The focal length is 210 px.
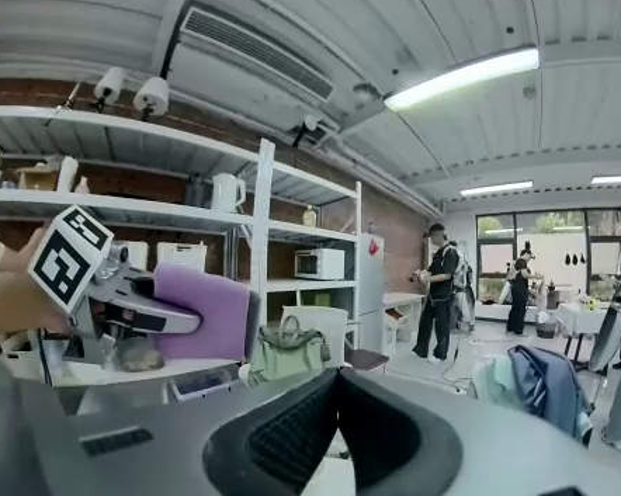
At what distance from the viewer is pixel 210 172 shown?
5.120 ft

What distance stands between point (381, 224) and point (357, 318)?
196.9cm

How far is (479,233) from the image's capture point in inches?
153.56

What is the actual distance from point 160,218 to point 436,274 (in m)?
2.633

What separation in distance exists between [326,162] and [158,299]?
269.1 cm

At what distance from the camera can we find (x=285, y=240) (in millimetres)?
2172

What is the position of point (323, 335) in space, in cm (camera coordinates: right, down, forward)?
(7.4, 53.9, 124.8)

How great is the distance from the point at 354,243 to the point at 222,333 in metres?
1.773

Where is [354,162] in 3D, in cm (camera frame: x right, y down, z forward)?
(54.2, -110.4, 259.3)

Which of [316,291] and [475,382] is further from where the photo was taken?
[316,291]

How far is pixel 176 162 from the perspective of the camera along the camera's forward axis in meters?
1.363

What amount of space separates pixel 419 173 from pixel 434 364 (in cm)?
308.2

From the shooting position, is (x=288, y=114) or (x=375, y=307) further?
(x=375, y=307)

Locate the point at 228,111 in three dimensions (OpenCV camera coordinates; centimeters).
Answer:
(-73.2, -117.6, 167.1)

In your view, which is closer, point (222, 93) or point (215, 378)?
point (215, 378)

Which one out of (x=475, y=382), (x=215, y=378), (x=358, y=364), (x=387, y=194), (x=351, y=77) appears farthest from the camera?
(x=387, y=194)

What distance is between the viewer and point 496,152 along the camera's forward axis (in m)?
2.238

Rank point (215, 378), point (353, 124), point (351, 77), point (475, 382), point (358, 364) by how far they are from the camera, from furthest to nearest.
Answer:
point (353, 124) → point (351, 77) → point (358, 364) → point (215, 378) → point (475, 382)

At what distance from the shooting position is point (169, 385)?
95.7 cm

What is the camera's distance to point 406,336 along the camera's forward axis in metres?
2.755

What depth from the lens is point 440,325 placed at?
2107 millimetres

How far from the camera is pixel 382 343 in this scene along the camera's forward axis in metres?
2.326

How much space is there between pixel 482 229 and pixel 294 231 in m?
4.576
